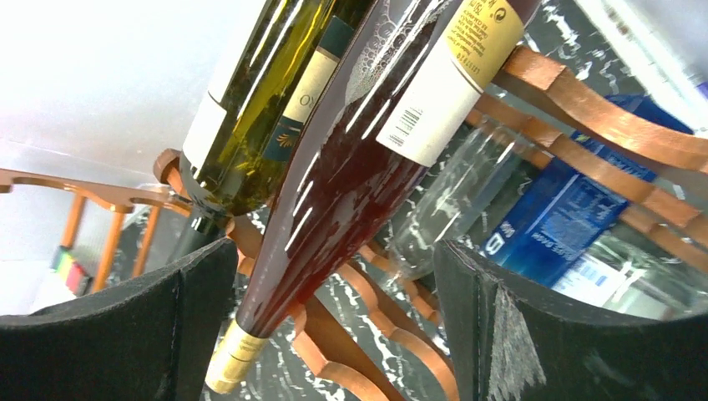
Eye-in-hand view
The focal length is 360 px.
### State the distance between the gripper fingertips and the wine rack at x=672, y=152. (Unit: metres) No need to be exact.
The fingertips are 0.15 m from the wine rack at x=672, y=152.

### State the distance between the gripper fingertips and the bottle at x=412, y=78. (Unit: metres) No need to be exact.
The fingertips are 0.08 m from the bottle at x=412, y=78.

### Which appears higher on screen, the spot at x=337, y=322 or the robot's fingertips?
In the 2D image, the robot's fingertips appear higher than the spot at x=337, y=322.

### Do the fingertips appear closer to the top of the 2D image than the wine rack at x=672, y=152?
No.

